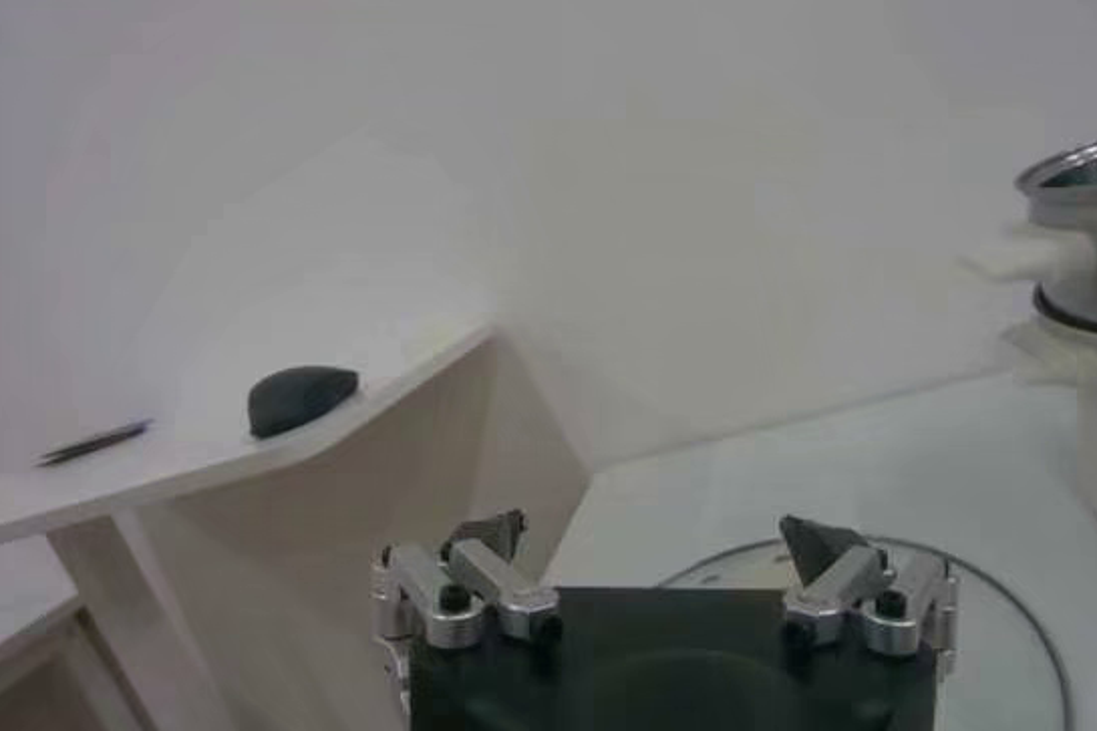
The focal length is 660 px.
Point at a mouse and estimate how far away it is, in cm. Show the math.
Pixel: (300, 391)
Opposite edges: (248, 414), (357, 373)
Size in pixels = √((357 - 248)² + (414 - 373)²) = 116 px
True size ≈ 8.9 cm
Depth = focal length × true size / size in pixels = 660 × 8.9 / 116 = 50.6 cm
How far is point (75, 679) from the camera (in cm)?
101.9
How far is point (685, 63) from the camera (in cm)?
63.5
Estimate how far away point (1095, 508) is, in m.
0.40
